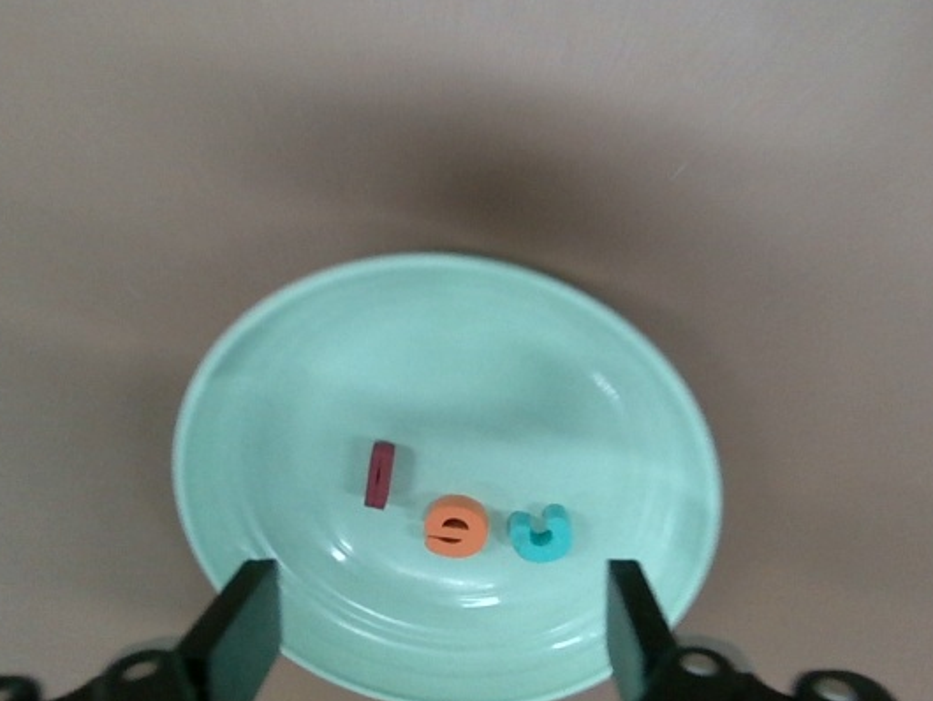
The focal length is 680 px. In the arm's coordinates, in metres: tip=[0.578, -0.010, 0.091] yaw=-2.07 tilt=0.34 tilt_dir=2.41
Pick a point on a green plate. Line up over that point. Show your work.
Green plate: pixel (521, 398)
Spot straight below the gripper: (479, 383)
Offset right in the picture ~ 0.016 m
Offset up in the picture ~ -0.006 m
Picture right, in the arm's axes = (cos(yaw), sin(yaw)) = (cos(-2.07), sin(-2.07)) = (-0.479, -0.878)
Picture up, in the arm's axes = (-sin(yaw), cos(yaw)) = (0.878, -0.479)
Move = offset right * picture right + offset up * picture up = 0.016 * (-0.479, -0.878) + (-0.006) * (0.878, -0.479) = (-0.013, -0.011) m
Target = tip + move = (0.578, -0.010) + (-0.013, -0.011) = (0.565, -0.021) m
Distance to move = sqrt((-0.013)**2 + (-0.011)**2) = 0.017 m
Lined up already (within 0.02 m)? 0.017 < 0.02, so yes
